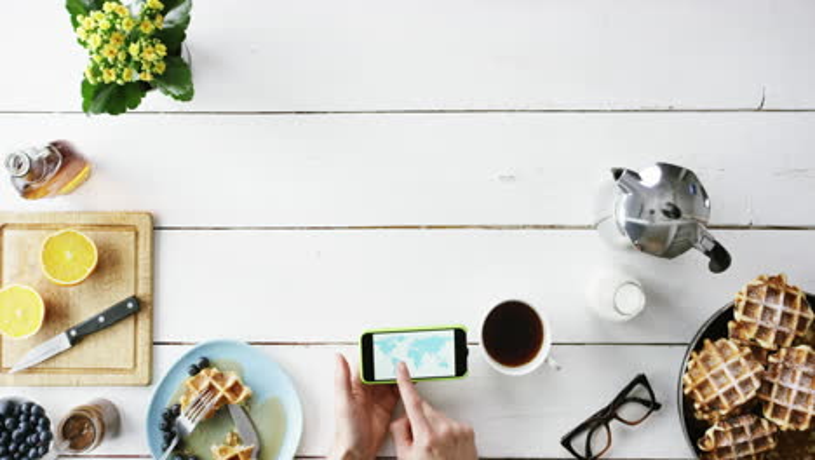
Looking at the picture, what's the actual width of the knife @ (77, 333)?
Just about 0.02 m.

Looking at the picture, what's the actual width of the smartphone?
Approximately 0.06 m.

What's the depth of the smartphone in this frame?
Maybe 1.26 m.

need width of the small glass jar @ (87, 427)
The small glass jar @ (87, 427): about 0.05 m.

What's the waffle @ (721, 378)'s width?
About 0.09 m, judging by the image.

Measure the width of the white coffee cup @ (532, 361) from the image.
Just about 0.08 m.

